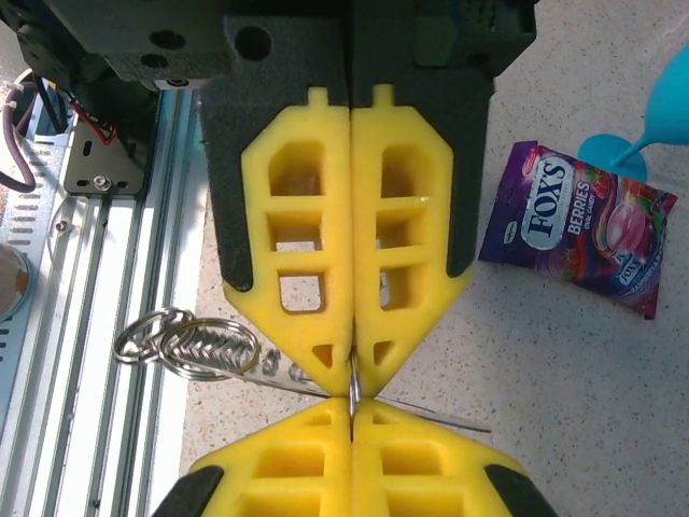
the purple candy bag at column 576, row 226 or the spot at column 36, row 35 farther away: the purple candy bag at column 576, row 226
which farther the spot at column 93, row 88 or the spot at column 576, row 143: the spot at column 576, row 143
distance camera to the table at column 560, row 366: 37.0 centimeters
